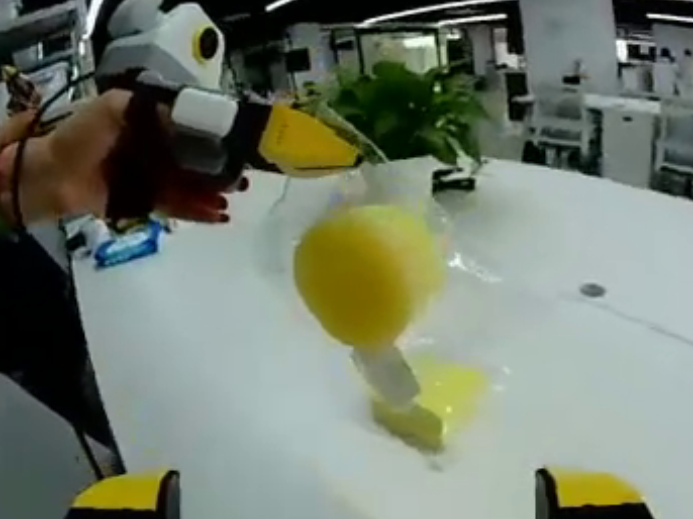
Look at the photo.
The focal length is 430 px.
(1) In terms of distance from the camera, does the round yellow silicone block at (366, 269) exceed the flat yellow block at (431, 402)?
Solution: no
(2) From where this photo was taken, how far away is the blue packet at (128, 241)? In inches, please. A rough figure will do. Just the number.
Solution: 38
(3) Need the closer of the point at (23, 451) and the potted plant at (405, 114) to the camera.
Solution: point at (23, 451)
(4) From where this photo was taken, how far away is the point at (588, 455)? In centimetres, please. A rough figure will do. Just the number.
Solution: 31
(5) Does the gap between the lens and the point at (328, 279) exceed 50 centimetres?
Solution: no
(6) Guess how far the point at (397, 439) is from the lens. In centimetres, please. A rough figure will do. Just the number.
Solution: 37
